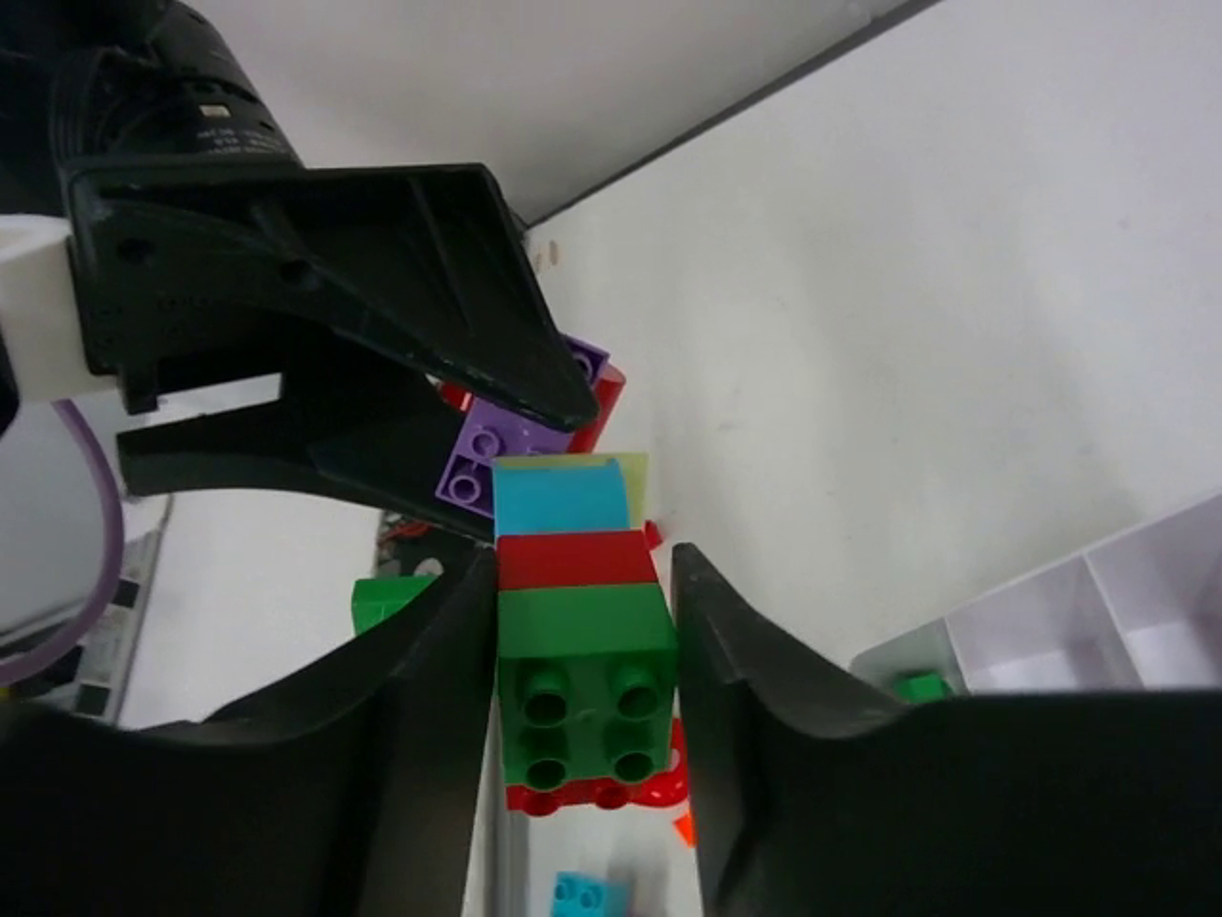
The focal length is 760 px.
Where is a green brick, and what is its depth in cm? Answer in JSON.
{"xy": [587, 654], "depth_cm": 12.5}
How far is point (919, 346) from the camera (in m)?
0.433
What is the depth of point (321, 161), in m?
0.705
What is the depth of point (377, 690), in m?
0.079
